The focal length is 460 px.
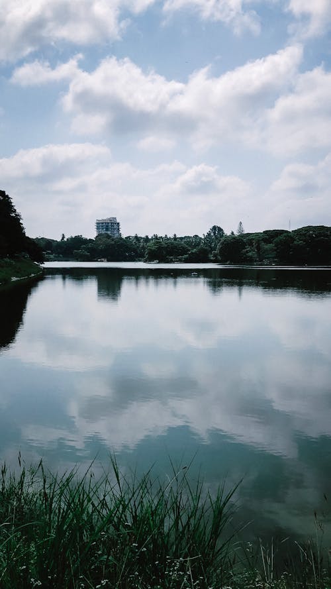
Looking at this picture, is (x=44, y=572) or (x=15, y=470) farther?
(x=15, y=470)

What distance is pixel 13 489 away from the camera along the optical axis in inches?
279

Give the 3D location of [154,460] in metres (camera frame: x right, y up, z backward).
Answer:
(-0.24, -3.64, -10.15)

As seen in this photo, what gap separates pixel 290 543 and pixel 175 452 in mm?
3887

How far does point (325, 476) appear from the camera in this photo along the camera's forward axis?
30.8ft

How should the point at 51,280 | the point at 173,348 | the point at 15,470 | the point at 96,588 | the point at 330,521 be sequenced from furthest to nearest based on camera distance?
the point at 51,280, the point at 173,348, the point at 15,470, the point at 330,521, the point at 96,588

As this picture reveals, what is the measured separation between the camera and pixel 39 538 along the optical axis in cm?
520

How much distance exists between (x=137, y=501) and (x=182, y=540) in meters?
2.52

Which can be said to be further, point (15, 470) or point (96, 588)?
point (15, 470)

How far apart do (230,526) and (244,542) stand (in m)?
0.57

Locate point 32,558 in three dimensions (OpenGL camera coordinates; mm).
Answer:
(-1445, -2875, -5027)

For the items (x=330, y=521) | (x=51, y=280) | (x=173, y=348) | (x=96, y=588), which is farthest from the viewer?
(x=51, y=280)

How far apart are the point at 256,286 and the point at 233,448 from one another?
50120 millimetres

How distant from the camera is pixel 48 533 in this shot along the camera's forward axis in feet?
16.9

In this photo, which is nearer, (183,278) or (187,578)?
(187,578)

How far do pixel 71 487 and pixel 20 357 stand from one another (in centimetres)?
1240

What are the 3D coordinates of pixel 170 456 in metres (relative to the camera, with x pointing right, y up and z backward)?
(0.11, -3.60, -10.25)

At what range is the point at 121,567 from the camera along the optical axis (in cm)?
505

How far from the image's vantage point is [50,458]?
1017 centimetres

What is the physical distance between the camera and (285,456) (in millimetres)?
10352

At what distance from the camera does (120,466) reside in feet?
32.0

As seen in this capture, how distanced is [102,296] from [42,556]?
42788 millimetres

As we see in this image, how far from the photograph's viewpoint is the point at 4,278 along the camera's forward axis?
5822cm
